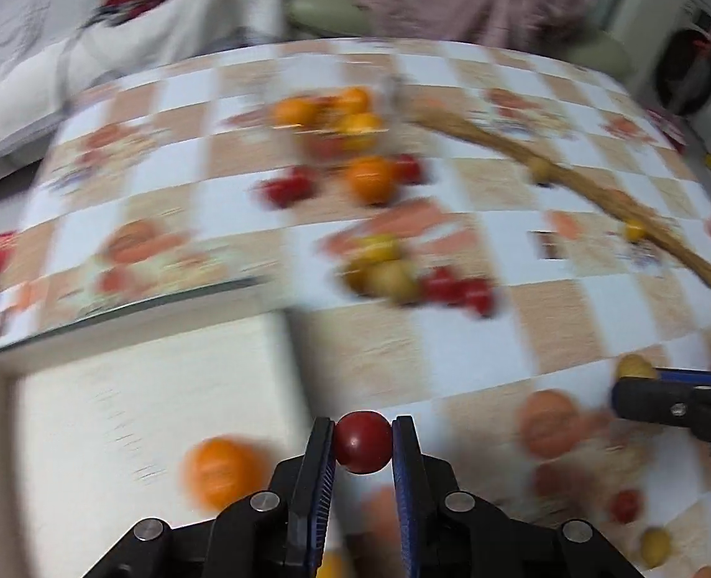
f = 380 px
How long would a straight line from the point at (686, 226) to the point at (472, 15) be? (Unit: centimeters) 63.1 cm
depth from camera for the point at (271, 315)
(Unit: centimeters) 22.0 cm
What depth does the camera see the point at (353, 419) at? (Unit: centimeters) 11.3 cm
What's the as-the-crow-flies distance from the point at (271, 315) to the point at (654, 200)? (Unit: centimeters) 40.1 cm
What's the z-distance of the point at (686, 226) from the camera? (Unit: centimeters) 30.4 cm
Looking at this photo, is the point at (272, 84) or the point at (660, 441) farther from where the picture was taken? The point at (272, 84)
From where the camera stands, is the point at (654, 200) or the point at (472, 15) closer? The point at (654, 200)
